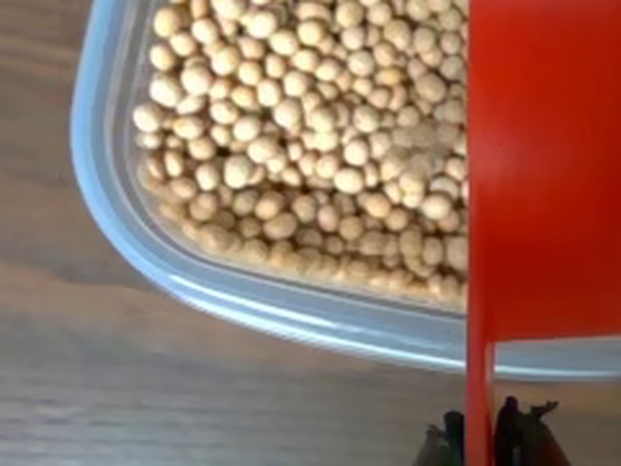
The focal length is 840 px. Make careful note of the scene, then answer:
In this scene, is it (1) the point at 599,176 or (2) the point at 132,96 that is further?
(2) the point at 132,96

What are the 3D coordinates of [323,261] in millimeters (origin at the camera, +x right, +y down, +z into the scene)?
(4, 7, 202)

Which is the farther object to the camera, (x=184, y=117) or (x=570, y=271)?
(x=184, y=117)

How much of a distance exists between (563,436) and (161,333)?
0.409ft

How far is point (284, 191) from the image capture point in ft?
0.680

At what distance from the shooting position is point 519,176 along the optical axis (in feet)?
0.283

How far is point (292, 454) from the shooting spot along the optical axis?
254 mm

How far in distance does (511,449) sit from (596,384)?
0.601ft

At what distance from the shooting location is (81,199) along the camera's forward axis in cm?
26.1

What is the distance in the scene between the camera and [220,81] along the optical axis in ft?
0.661

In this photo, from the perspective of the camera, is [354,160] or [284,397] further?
[284,397]

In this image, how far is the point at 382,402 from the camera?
0.254m

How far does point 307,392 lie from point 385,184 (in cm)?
8.0

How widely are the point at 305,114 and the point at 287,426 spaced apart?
0.323 ft

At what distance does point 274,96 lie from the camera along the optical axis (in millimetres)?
205

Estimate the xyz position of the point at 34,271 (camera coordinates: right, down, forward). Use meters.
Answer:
(-0.078, 0.011, 0.260)

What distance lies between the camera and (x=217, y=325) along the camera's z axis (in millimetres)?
257

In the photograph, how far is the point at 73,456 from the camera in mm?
257

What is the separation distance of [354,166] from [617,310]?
11.7cm

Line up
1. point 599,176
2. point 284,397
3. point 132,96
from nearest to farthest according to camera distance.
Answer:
point 599,176
point 132,96
point 284,397

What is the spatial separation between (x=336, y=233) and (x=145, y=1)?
0.068 m

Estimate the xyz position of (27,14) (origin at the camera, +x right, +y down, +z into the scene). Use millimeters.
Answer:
(-82, -66, 264)

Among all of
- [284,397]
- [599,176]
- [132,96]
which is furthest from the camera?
[284,397]
